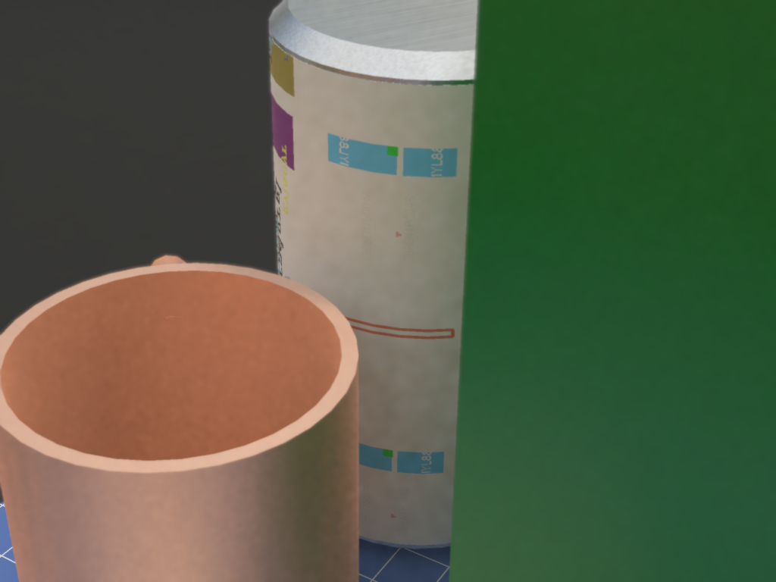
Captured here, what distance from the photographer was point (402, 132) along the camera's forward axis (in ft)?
0.774

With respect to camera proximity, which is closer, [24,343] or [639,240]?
[639,240]

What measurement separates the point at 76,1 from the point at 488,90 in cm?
350.9

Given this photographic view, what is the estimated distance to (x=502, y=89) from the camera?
0.150 metres

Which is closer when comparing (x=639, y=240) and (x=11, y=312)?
(x=639, y=240)

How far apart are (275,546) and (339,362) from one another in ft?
0.124

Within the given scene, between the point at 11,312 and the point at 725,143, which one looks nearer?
the point at 725,143

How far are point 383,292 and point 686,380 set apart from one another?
104 mm

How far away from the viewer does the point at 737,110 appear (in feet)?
0.460

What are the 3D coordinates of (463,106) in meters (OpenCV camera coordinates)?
(0.014, -0.034, 0.233)

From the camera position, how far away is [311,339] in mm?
247

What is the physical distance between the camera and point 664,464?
16.7 cm

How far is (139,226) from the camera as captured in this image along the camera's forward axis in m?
2.352

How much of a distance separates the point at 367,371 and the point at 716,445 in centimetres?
11.4

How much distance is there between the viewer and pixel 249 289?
0.252 m

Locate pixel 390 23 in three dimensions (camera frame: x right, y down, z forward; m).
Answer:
(0.001, -0.052, 0.244)

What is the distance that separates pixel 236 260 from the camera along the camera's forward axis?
2.246 meters

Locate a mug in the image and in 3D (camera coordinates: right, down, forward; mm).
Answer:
(181, 399), at (-44, 23, 268)
